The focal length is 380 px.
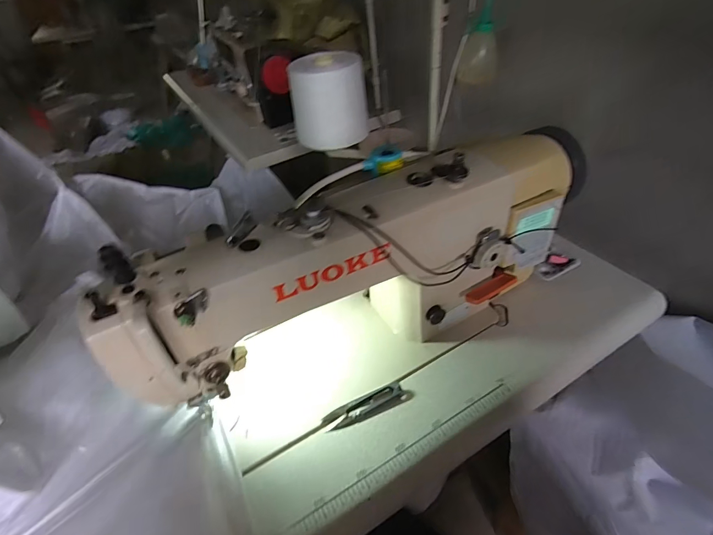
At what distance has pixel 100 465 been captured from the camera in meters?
0.432

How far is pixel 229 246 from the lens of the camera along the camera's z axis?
35.9cm

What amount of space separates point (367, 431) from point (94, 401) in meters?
0.339

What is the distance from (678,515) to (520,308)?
0.338 m

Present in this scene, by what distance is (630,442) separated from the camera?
0.579m

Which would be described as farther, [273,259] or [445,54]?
[445,54]

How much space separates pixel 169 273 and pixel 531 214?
0.420 m

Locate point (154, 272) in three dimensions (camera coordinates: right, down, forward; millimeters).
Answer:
(-182, 4, 342)

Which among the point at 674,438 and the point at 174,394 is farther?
the point at 674,438

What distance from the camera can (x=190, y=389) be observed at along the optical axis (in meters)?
0.366

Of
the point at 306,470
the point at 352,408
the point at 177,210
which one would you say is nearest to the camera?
the point at 306,470

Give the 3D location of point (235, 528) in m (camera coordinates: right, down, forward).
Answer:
(-0.118, 0.254, 0.370)

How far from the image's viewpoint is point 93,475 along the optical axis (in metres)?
0.425

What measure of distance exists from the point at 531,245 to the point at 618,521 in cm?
41.8

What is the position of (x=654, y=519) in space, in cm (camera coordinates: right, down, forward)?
(41.3, 34.9, 52.4)

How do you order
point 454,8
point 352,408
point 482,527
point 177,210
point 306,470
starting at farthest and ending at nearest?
point 177,210
point 482,527
point 454,8
point 352,408
point 306,470

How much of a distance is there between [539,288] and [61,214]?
40.97 inches

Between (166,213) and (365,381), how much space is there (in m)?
1.182

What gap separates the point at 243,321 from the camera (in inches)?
14.11

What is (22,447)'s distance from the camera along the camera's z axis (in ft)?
1.384

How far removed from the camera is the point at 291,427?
0.461 m

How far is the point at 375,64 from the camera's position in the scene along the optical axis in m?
1.175

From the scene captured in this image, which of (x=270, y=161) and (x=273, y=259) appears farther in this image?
(x=270, y=161)
